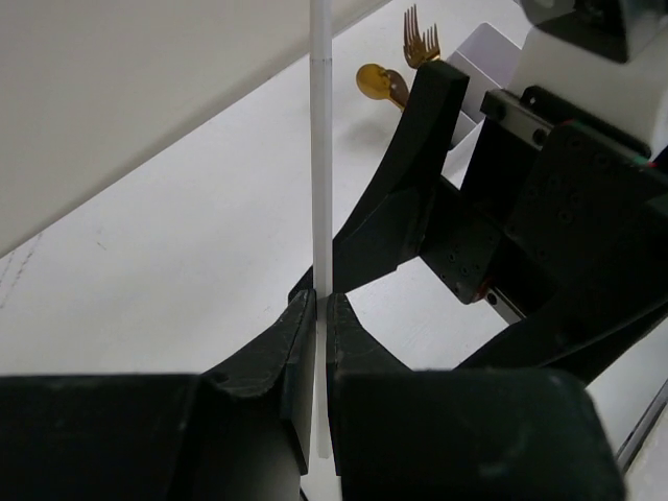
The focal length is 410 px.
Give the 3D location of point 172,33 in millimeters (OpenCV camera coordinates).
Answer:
(-186, -252, 457)

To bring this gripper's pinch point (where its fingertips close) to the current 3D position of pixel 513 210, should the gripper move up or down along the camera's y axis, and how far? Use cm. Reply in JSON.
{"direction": "up", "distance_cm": 3.4}

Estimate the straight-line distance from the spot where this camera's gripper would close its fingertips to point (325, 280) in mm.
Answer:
11

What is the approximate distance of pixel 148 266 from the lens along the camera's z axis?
0.521 metres

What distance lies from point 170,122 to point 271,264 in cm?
24.6

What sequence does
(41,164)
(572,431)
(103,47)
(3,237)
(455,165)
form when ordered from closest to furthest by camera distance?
(572,431) → (103,47) → (41,164) → (3,237) → (455,165)

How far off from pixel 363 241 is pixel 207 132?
1.595ft

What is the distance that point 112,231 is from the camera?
20.89 inches

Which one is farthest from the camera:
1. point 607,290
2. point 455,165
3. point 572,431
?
point 455,165

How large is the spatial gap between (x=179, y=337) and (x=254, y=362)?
455mm

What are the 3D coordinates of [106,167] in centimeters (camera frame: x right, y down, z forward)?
(-30.4, -11.7, 53.5)

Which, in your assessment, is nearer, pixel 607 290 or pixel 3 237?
pixel 607 290

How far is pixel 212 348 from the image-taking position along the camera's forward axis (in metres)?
0.496

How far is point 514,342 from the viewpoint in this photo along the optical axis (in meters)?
0.133

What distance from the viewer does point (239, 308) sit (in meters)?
0.514

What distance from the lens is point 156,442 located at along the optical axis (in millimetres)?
31

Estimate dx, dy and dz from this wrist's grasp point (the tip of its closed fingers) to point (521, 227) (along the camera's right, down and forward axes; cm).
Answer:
(7.8, -2.8, 0.9)

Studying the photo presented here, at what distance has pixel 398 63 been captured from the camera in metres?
0.666

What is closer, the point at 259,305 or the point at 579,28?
the point at 579,28

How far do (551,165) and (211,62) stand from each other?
51.1 centimetres

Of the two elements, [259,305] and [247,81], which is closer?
[259,305]

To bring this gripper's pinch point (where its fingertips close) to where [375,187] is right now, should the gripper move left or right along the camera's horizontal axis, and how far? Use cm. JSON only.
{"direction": "right", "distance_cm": 2.2}

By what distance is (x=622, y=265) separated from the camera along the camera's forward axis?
114 mm

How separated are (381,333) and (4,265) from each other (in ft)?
1.571

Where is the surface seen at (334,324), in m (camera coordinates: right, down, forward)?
(-0.001, 0.018, 0.109)

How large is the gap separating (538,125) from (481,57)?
489mm

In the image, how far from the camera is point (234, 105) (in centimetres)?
61.0
